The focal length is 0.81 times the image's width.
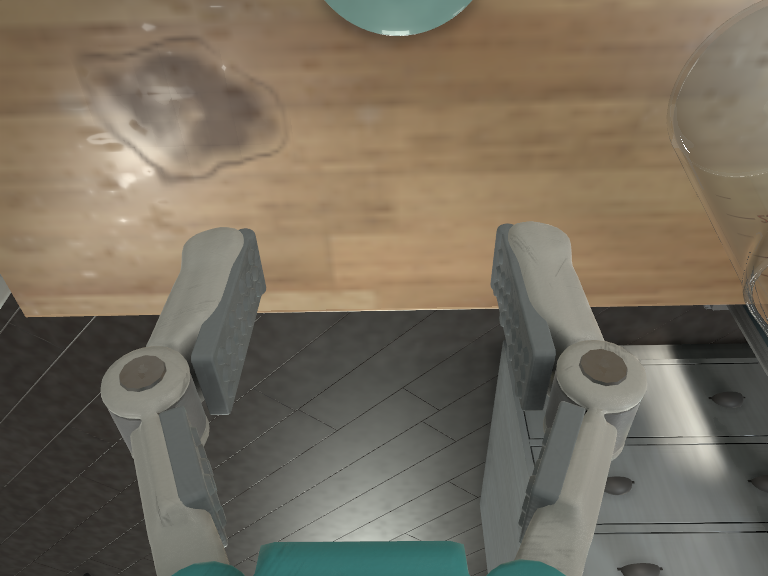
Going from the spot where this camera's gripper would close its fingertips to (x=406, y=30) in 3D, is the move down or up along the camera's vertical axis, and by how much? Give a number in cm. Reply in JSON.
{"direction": "up", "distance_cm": 11.8}

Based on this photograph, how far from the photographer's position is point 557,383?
3.68 inches

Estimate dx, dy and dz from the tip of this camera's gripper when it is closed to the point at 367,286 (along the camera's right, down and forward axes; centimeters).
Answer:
(-0.9, 0.0, 29.1)

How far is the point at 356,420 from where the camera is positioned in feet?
6.66

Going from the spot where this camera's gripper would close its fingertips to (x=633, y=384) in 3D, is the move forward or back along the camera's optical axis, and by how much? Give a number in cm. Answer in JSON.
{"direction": "back", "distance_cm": 3.1}

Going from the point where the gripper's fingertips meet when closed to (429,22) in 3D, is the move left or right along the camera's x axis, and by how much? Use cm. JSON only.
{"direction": "right", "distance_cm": 2.2}

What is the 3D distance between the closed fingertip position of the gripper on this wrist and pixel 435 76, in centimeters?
22.4

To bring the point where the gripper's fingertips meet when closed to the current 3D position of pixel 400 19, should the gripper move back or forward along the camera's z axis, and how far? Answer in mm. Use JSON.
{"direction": "forward", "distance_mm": 162}

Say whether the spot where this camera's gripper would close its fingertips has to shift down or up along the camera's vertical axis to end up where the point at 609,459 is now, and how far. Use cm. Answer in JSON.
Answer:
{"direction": "down", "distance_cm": 2.5}

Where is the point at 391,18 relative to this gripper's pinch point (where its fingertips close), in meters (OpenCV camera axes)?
(0.005, -0.120, 0.162)

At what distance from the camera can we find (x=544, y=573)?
70 mm

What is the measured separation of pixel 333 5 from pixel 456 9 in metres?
0.06

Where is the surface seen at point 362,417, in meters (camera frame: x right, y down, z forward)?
(-0.069, 0.418, 2.018)

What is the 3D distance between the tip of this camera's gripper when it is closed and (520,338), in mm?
31

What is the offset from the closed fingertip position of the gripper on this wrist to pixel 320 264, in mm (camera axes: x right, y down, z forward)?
(-39, -14, 279)

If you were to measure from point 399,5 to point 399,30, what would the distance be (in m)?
0.01

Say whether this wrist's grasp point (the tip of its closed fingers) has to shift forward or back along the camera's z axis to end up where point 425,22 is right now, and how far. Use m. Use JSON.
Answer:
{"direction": "forward", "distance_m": 0.165}

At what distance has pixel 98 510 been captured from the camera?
2.43 meters

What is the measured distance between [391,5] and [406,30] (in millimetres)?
16

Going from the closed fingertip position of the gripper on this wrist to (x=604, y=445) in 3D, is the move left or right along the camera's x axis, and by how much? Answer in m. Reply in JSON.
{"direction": "right", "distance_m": 0.032}
